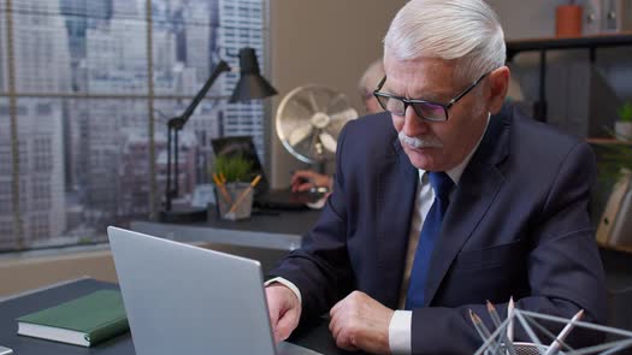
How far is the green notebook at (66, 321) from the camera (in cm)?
136.5
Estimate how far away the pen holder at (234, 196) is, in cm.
276.8
